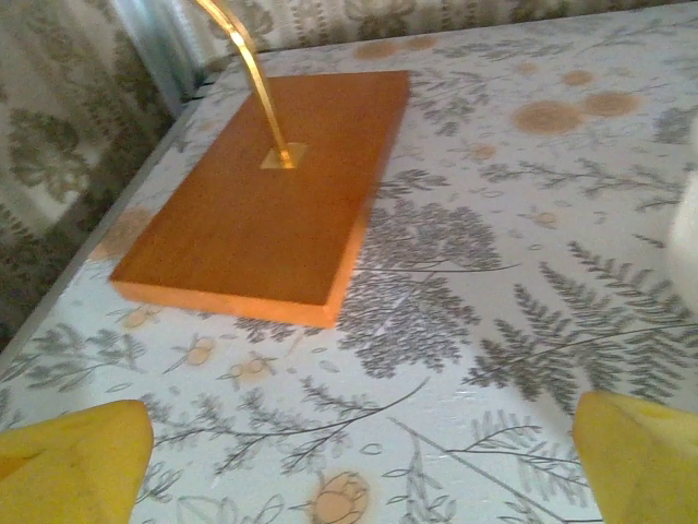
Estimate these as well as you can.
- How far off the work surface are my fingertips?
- 0.068 m
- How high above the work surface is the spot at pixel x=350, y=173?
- 0.016 m
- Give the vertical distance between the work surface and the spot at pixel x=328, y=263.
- 0.017 m
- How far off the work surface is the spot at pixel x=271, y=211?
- 0.017 m
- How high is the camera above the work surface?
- 0.160 m
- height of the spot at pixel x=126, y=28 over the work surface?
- 0.049 m
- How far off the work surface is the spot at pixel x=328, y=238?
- 0.017 m
